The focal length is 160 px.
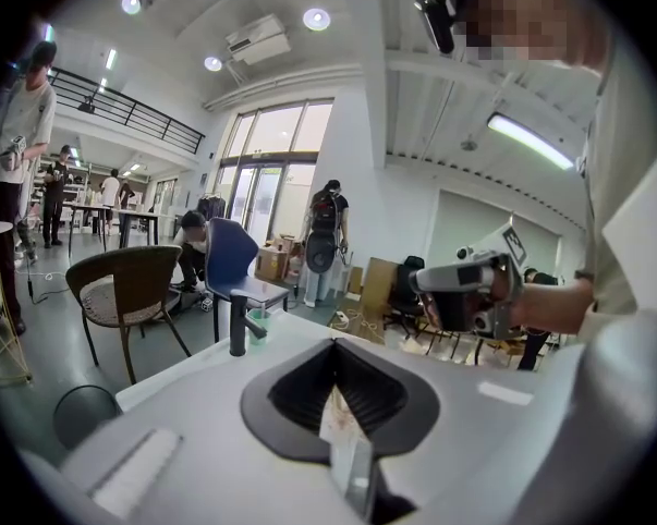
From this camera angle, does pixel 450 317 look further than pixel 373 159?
No

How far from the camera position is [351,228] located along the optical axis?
9.728 ft

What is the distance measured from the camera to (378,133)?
5.782ft

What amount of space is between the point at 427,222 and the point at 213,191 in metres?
5.643

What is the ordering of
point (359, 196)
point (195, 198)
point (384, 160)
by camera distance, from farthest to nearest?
point (195, 198)
point (359, 196)
point (384, 160)

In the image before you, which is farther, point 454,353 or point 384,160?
point 384,160

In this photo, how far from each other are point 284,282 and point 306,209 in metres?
1.572

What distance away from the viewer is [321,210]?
6.519 ft

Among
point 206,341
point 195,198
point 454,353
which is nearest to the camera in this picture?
point 206,341

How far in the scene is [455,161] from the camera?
2.098 metres

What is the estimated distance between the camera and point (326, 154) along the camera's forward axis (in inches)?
118.02

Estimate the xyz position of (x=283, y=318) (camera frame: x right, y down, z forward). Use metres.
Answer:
(-0.177, 0.223, 0.623)

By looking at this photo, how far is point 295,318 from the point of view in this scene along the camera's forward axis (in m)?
0.650

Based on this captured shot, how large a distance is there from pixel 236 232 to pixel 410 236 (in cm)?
266.5

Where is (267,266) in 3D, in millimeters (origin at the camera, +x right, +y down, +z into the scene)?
(-997, 63, 2597)

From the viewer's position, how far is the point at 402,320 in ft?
8.013

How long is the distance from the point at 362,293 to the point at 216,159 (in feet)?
17.851

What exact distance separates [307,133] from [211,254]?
3926mm

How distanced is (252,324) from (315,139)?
4130mm

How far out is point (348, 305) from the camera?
261.3cm

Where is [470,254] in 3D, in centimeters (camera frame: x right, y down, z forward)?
(21.0, -1.2, 19.9)

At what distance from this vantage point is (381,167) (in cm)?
269.1
